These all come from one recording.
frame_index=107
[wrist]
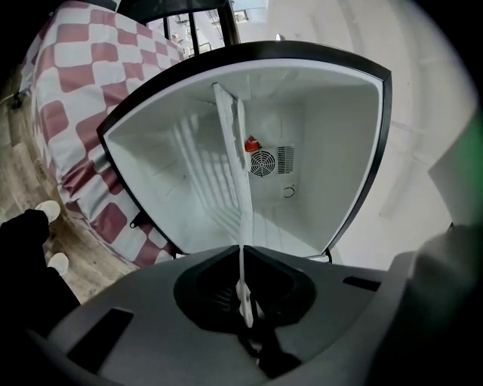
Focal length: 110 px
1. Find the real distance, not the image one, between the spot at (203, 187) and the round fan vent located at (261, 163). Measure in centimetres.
Roughly 22.2 centimetres.
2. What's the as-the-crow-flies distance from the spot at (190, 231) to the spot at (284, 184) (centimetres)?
Roughly 35.8 centimetres.
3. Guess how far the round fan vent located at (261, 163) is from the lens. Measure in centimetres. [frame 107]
Estimated at 32.1 centimetres.
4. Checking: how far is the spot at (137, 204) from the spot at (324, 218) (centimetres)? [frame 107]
Somewhere around 43.8 centimetres.
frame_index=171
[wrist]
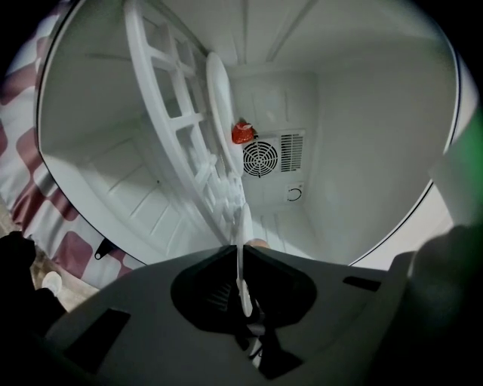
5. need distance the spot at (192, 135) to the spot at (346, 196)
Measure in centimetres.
22.3 centimetres or so.
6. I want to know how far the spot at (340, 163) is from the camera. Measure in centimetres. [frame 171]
15.0 centimetres from the camera.
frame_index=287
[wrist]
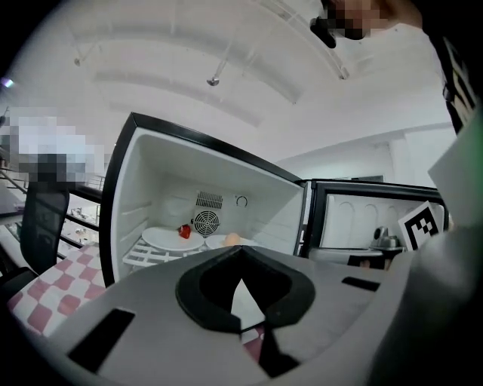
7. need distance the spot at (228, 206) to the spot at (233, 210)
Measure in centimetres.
I get 2.5 centimetres.
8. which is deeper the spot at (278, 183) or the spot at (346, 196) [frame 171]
I'd go with the spot at (278, 183).
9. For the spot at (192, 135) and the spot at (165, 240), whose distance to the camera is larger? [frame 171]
The spot at (165, 240) sits farther back.
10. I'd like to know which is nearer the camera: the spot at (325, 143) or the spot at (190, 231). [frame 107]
Looks like the spot at (325, 143).
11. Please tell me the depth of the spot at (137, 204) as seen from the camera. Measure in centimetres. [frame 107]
Looks like 21.2 centimetres.
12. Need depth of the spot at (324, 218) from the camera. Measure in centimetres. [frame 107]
Roughly 23.0 centimetres.
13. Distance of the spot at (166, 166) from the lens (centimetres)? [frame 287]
It's about 23.7 centimetres away.
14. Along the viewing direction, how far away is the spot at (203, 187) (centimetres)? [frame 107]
40.1 centimetres or so.
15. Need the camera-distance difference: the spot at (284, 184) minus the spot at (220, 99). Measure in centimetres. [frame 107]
It's 25.9 centimetres deeper.
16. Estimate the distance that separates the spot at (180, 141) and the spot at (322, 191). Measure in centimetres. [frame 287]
My estimate is 30.0 centimetres.
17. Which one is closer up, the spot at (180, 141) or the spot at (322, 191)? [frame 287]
Looks like the spot at (180, 141).
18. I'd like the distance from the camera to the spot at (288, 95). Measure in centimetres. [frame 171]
The depth is 15.6 centimetres.
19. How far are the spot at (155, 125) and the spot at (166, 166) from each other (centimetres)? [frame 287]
Straight line: 13.3 centimetres.
